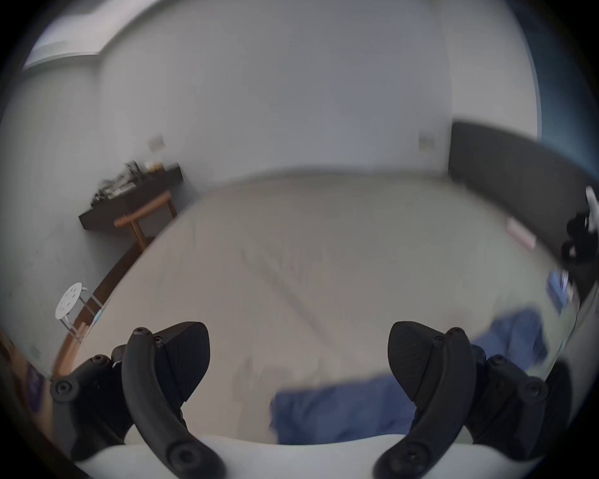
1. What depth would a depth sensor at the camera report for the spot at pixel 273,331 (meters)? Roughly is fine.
The depth is 0.34 m.
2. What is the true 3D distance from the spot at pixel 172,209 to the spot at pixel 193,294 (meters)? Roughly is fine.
The distance is about 0.94 m.
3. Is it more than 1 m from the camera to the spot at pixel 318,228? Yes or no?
no
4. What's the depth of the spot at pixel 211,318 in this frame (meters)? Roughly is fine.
Its depth is about 0.37 m.
